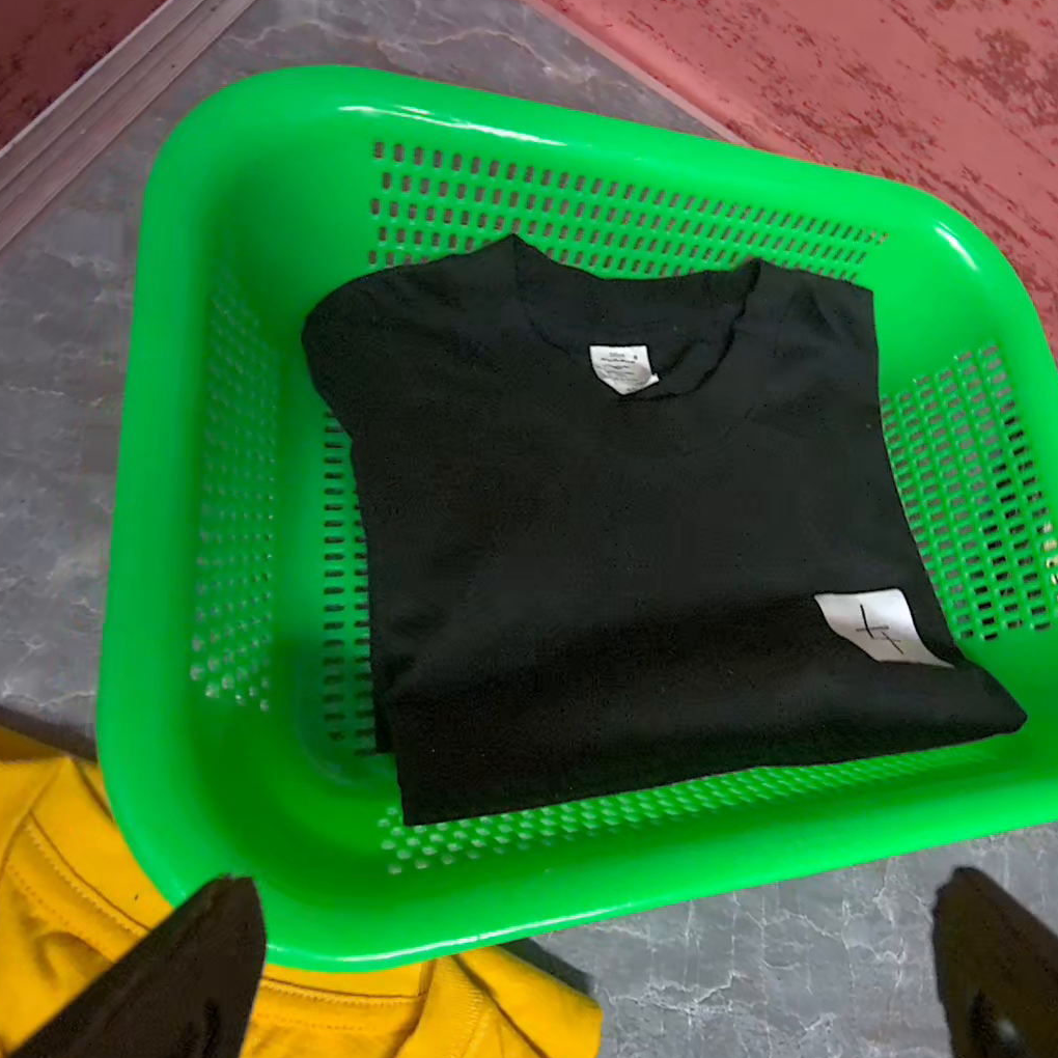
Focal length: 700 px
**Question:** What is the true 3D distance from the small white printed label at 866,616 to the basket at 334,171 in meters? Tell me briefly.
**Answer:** About 0.291 m apart.

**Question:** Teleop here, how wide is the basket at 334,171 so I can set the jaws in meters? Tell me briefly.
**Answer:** Looks like 0.269 m.

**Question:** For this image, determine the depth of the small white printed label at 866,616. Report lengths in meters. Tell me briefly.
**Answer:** Approximately 0.336 m.

